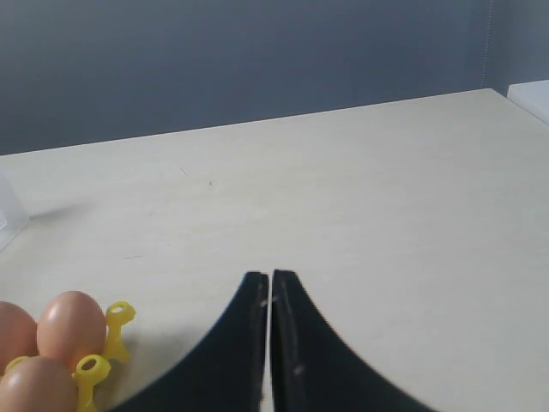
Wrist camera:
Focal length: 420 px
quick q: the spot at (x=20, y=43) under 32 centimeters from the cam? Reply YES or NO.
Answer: NO
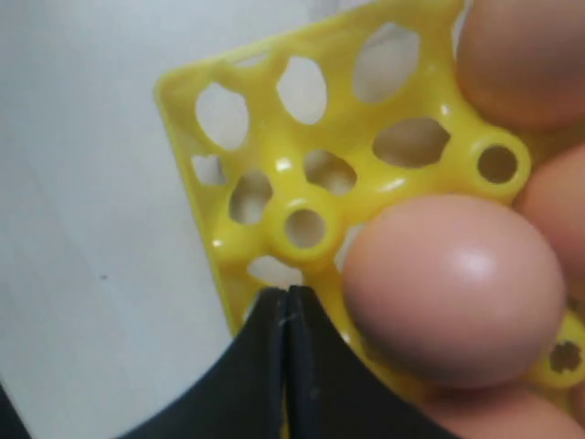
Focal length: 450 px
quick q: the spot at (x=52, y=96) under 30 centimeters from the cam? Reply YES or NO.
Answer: YES
